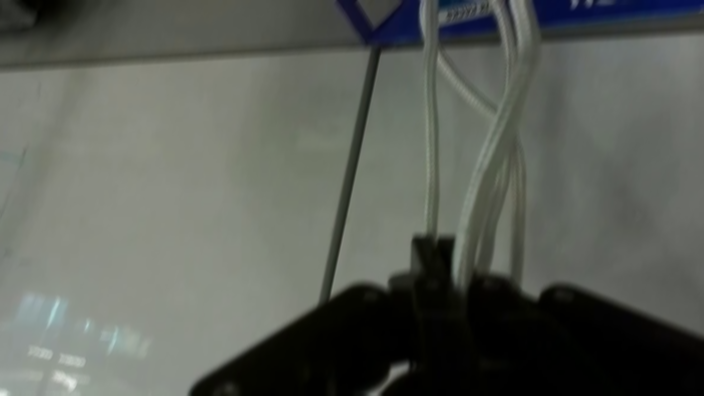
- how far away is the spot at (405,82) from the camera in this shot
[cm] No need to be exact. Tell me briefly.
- Maybe 30 cm.
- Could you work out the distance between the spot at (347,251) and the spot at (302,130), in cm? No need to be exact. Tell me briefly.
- Roughly 10 cm in a straight line.
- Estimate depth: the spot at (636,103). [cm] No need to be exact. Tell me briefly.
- It's about 25 cm away.
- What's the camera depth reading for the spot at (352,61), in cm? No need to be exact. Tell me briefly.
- Close to 32 cm.
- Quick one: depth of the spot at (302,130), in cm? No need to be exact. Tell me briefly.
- It's roughly 31 cm from the lens.
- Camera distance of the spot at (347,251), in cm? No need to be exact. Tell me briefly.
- Somewhere near 27 cm.
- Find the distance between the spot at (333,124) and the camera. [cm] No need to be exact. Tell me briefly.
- I'd say 30 cm.
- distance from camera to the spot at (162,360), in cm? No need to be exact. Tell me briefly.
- I'd say 28 cm.
